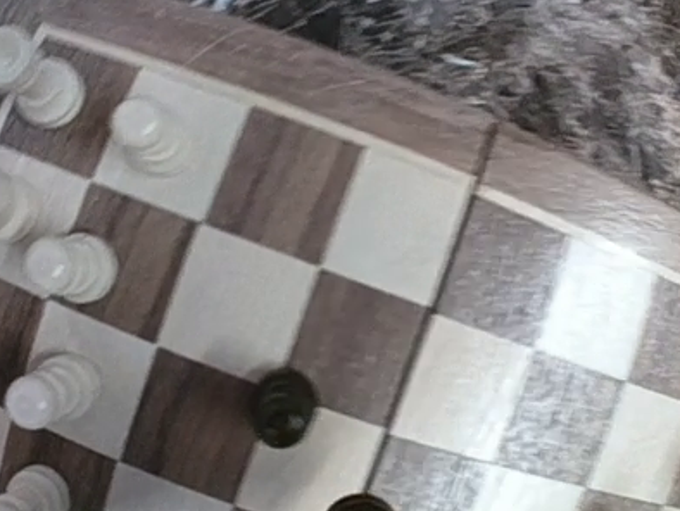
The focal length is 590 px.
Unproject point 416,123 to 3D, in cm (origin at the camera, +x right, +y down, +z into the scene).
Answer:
(1.9, -3.2, 14.2)

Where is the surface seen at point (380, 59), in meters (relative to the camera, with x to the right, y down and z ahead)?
(0.012, -0.058, 0.169)

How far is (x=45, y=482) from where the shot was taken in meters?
0.12

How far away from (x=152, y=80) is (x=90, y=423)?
8.5 cm

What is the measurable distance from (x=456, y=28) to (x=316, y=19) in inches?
1.70

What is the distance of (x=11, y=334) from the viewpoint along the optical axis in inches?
5.16

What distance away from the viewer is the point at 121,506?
0.429ft

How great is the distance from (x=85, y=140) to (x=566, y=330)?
5.10 inches

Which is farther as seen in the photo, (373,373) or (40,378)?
(373,373)

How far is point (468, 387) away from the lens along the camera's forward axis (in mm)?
140

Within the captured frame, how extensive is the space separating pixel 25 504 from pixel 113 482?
25 mm

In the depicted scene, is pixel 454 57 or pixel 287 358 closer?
pixel 287 358

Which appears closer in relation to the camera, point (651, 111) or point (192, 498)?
point (192, 498)

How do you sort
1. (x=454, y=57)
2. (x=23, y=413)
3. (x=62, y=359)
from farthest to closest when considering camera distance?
1. (x=454, y=57)
2. (x=62, y=359)
3. (x=23, y=413)

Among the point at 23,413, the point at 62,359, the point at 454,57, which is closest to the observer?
the point at 23,413

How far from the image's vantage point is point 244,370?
0.443ft

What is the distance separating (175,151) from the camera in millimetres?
128

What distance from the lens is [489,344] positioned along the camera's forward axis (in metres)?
0.14

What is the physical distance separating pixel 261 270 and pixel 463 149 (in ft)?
0.19

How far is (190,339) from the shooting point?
135mm

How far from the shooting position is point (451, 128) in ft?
0.47

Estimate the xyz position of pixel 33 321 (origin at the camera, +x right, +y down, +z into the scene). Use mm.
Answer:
(-75, 16, 132)

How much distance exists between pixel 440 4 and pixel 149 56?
0.298ft
